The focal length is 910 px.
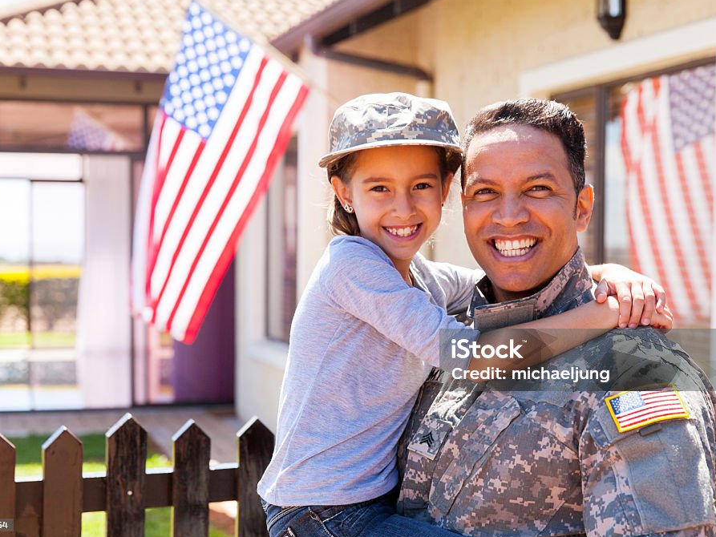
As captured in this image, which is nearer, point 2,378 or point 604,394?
point 604,394

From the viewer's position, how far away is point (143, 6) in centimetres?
1060

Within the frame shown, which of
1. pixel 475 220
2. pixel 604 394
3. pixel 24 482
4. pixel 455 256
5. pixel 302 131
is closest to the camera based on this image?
pixel 604 394

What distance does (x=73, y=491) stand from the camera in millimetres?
2677

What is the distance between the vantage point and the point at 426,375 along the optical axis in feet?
7.28

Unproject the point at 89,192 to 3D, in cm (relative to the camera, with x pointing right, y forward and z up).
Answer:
(-311, 1054, 88)

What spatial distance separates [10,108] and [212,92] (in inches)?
241

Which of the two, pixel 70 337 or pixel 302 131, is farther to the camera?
pixel 70 337

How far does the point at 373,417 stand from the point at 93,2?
9502mm

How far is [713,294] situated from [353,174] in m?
2.67

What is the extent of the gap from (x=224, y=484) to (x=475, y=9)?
4.69 m

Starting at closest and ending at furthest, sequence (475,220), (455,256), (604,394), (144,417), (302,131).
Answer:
(604,394) < (475,220) < (455,256) < (302,131) < (144,417)

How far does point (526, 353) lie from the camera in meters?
1.88

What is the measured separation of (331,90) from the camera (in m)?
7.48

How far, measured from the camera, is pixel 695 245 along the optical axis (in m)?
4.76

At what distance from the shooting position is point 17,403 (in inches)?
411

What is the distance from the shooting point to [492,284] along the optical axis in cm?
212

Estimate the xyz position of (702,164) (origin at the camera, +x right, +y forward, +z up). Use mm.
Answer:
(1779, 4693, 536)

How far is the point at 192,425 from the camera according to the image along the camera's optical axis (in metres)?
2.79

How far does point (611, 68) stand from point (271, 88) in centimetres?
193

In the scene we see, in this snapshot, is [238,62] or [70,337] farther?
[70,337]

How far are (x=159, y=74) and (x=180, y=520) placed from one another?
729cm

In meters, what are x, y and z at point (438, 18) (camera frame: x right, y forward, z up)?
(0.64, 7.14, 1.96)
